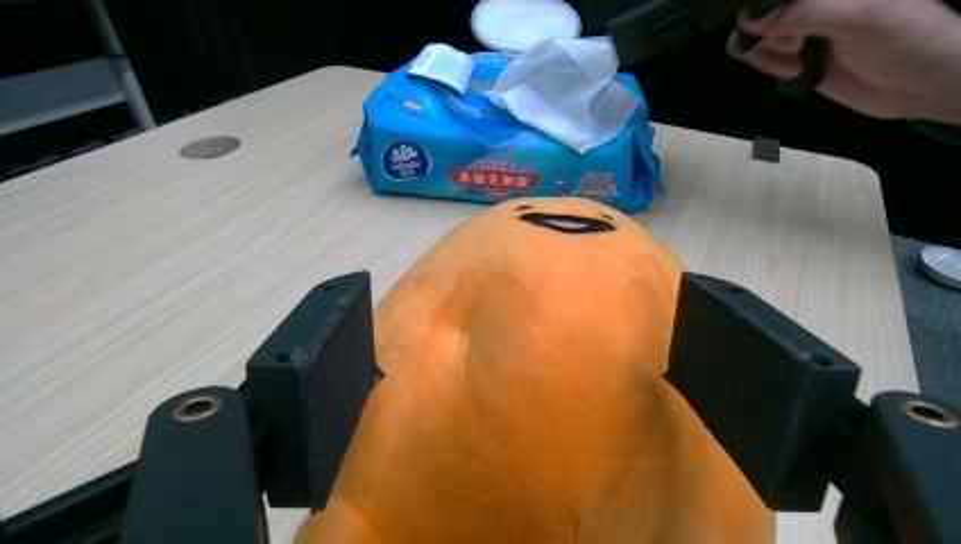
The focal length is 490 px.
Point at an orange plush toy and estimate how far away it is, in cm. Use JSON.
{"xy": [531, 440], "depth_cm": 9.0}
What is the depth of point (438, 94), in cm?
34.7
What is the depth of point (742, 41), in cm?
27.2
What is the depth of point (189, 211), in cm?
34.4
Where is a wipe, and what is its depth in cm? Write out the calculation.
Location: (558, 91)
Opposite edges: (524, 53), (626, 120)
Size in pixels = sqrt((626 - 524)**2 + (120 - 53)**2) = 122 px
True size ~ 7.9 cm
Depth = focal length * true size / size in pixels = 490 * 7.9 / 122 = 31.7 cm
